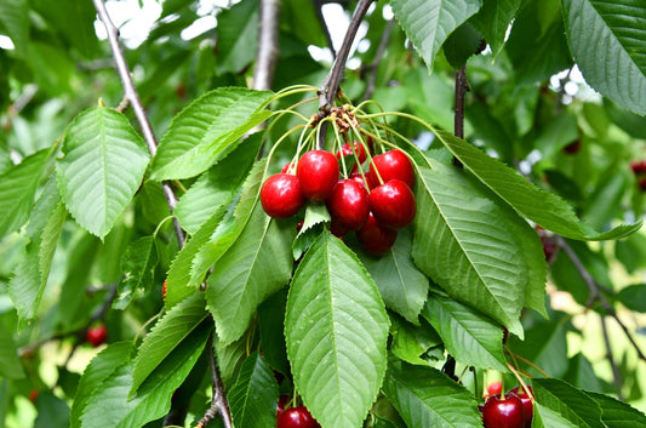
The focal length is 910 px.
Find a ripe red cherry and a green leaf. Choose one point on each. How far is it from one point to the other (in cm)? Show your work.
Ripe red cherry: pixel (349, 204), depth ≈ 39.4 cm
Green leaf: pixel (526, 194), depth ≈ 40.7 cm
Difference in the image plane ≈ 7.9 cm
Depth difference = 40.7 - 39.4 = 1.3 cm
Total distance = √(difference in the image plane² + depth difference²) = √(7.9² + 1.3²) = 8.0 cm
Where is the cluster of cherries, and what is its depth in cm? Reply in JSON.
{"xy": [348, 194], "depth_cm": 39.6}
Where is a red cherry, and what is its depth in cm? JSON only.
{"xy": [318, 175], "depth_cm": 39.0}
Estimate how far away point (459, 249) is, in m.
0.411
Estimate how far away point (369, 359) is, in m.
0.374
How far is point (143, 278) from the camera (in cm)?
50.2
